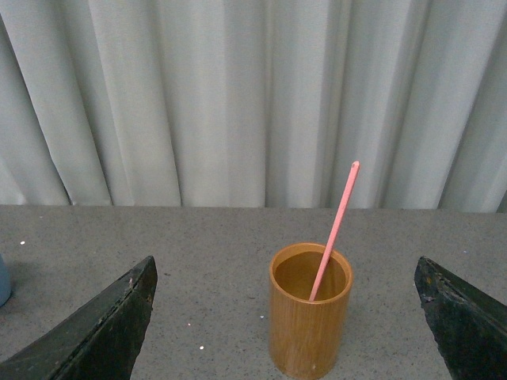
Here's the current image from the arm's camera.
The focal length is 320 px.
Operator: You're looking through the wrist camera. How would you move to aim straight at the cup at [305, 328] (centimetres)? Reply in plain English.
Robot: In the plane perpendicular to the gripper's axis, the tool must move to align with the cup at [305, 328] by 4.0 centimeters to the right and 18.5 centimeters down.
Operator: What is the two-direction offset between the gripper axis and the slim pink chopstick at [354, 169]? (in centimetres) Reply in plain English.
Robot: The in-plane displacement from the gripper axis to the slim pink chopstick at [354, 169] amounts to 7.9 centimeters to the right and 5.0 centimeters down.
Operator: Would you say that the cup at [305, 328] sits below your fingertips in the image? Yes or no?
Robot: Yes.
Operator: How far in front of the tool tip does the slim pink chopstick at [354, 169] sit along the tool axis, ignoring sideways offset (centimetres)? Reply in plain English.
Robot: Along where the gripper points, the separation between its tips and the slim pink chopstick at [354, 169] is 17.4 centimeters.
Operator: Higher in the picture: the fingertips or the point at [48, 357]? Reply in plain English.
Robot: In the picture, the fingertips appear higher than the point at [48, 357].
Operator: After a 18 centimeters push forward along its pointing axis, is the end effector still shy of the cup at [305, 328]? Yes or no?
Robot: No.
